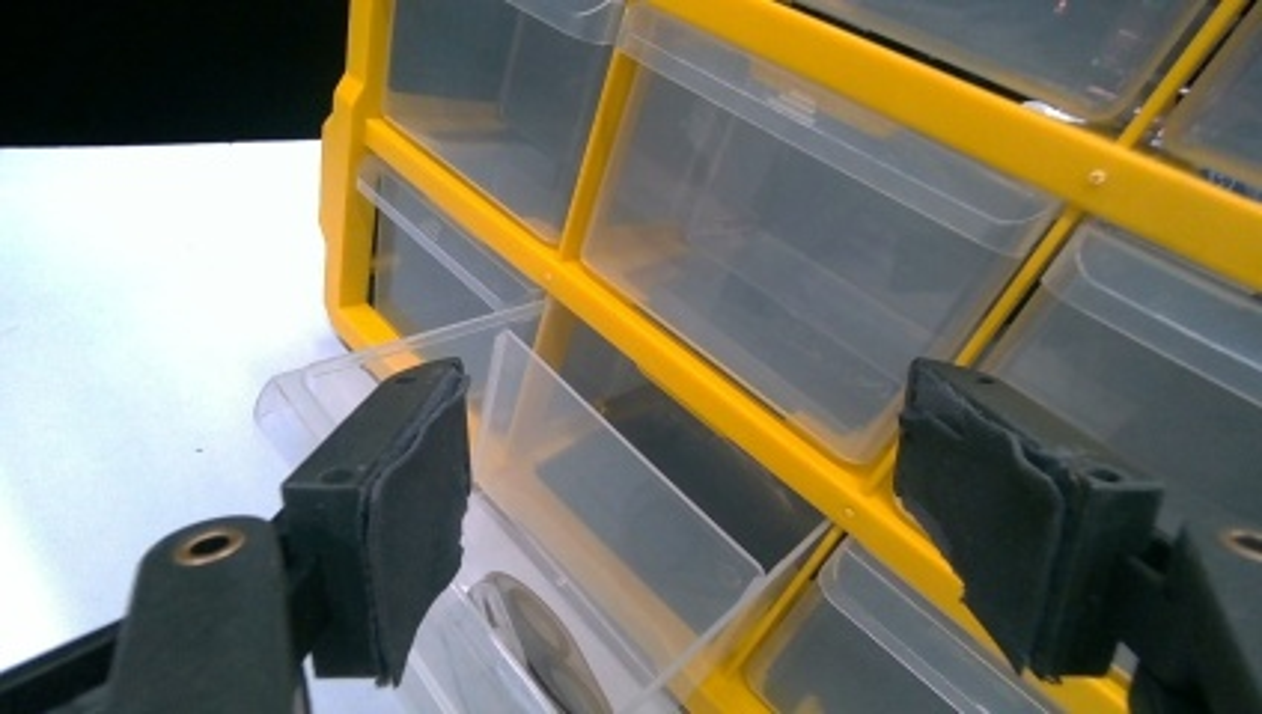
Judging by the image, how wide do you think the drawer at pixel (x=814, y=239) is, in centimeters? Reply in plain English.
To fit around the drawer at pixel (x=814, y=239), the fingers should spread 7.9 cm.
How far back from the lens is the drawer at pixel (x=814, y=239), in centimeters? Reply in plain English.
The drawer at pixel (x=814, y=239) is at a depth of 16.4 cm.
